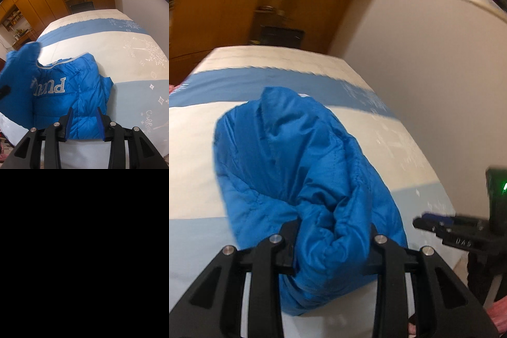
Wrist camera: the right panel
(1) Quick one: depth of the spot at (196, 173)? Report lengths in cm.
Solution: 23.4cm
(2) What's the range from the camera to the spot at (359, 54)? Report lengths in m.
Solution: 1.593m
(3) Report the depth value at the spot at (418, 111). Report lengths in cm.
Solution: 89.7cm
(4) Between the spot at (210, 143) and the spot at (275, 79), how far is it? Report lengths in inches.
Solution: 15.8in
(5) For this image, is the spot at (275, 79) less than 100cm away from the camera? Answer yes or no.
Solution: Yes
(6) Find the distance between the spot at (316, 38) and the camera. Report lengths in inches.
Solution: 82.3in
